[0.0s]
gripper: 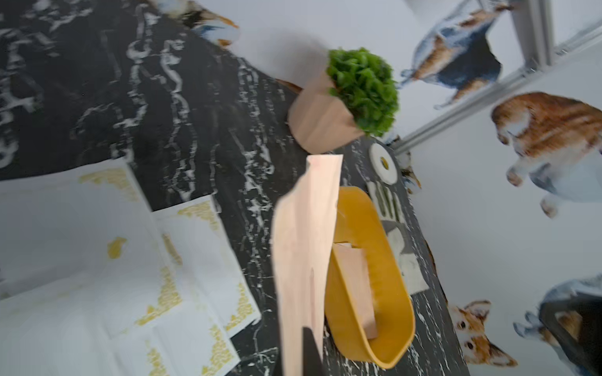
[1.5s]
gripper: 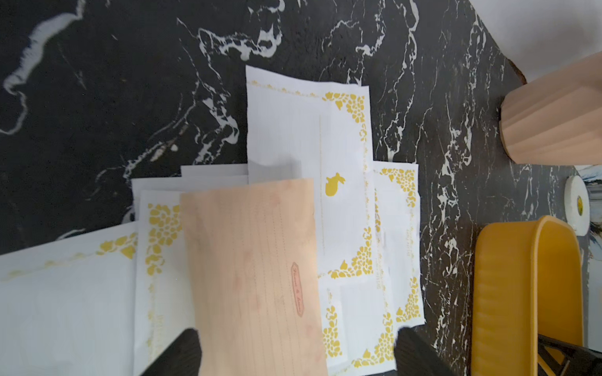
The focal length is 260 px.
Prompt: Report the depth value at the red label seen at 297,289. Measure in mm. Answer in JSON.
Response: {"value_mm": 177}

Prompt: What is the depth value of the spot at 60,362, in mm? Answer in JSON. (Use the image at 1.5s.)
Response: {"value_mm": 120}

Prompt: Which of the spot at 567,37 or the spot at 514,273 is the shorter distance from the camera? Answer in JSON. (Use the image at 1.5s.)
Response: {"value": "spot at 514,273"}

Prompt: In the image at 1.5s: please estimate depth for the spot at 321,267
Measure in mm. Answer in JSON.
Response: {"value_mm": 189}

